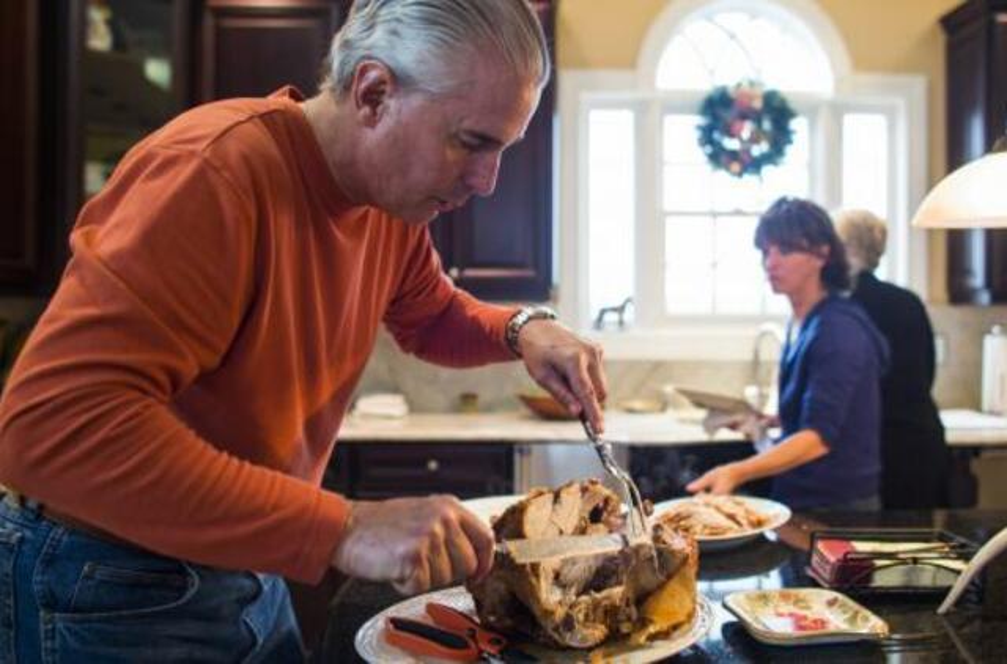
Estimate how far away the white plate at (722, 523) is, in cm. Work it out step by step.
Endpoints: (652, 516), (792, 516)
Actual span: about 22.0 cm
Span in pixels = 792 - 652 = 140 px
Focal length: about 960 px
Distance = focal length * actual span / span in pixels = 960 * 22.0 / 140 = 150.9 cm
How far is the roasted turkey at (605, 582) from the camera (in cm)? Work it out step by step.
Endpoints: (466, 587), (696, 587)
Actual span: about 25.3 cm
Span in pixels = 696 - 466 = 230 px
Distance = focal length * actual span / span in pixels = 960 * 25.3 / 230 = 105.6 cm
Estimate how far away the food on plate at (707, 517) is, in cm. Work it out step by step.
Endpoints: (661, 522), (760, 513)
Actual span: about 16.0 cm
Span in pixels = sqrt((760 - 661)^2 + (522 - 513)^2) = 99 px
Distance = focal length * actual span / span in pixels = 960 * 16.0 / 99 = 155.2 cm
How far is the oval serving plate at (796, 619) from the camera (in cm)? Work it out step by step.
Endpoints: (724, 598), (889, 634)
Actual span: about 19.6 cm
Span in pixels = sqrt((889 - 724)^2 + (634 - 598)^2) = 169 px
Distance = focal length * actual span / span in pixels = 960 * 19.6 / 169 = 111.3 cm
